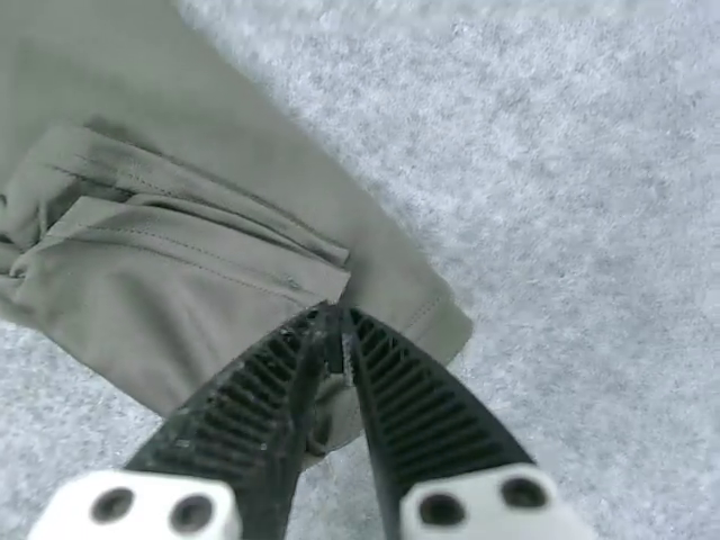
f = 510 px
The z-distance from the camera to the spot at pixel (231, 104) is 0.194 metres.
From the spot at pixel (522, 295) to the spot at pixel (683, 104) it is 0.110 metres.
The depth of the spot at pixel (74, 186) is 0.188 metres.
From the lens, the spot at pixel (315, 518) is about 0.237 metres away.
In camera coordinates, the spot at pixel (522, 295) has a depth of 0.233 metres.
